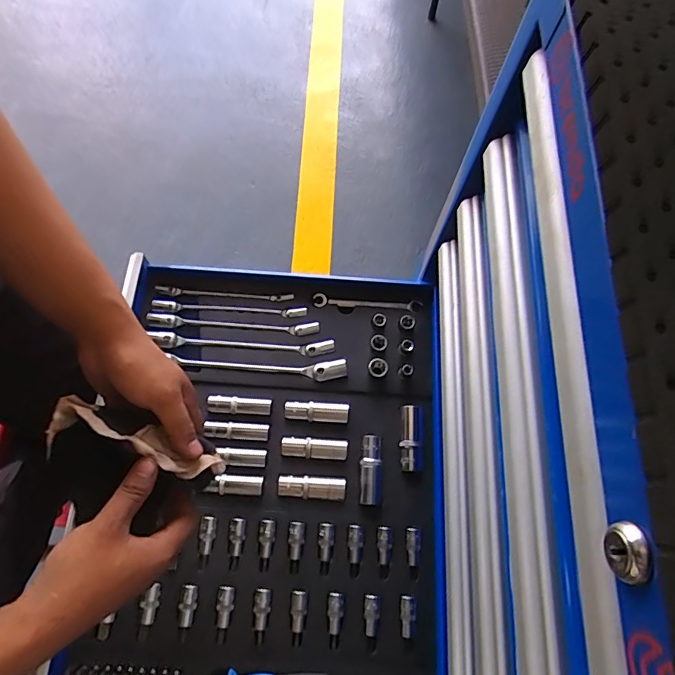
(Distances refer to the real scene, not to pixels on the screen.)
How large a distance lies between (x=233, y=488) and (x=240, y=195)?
3.408ft

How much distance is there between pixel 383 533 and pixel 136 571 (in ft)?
0.88

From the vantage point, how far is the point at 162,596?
0.48 meters

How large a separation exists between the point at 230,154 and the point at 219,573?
1.22 meters

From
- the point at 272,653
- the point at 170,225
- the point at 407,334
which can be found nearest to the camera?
the point at 272,653

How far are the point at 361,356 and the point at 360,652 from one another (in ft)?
1.05

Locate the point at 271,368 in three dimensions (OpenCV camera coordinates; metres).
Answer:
(-0.083, 0.040, 0.571)

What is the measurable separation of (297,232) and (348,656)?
107.9cm

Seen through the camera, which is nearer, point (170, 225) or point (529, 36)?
point (529, 36)

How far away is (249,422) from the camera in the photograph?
0.55 m

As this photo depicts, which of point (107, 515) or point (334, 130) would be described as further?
point (334, 130)

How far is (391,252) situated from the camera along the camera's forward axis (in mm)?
1267

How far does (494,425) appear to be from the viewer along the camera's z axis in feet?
1.20

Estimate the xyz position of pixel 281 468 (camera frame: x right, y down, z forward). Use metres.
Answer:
(-0.065, 0.153, 0.529)

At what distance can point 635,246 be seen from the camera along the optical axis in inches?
7.29

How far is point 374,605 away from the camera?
484 mm

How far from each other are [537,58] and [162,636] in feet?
1.99

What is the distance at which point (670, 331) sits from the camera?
0.570ft

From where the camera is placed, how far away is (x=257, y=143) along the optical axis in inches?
55.47

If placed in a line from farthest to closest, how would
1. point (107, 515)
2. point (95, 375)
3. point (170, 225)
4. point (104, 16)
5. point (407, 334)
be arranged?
point (104, 16) > point (170, 225) > point (407, 334) > point (95, 375) > point (107, 515)

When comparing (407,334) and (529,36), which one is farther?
(407,334)

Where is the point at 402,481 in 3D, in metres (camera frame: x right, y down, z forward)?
(0.076, 0.167, 0.528)

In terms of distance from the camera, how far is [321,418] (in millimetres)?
550
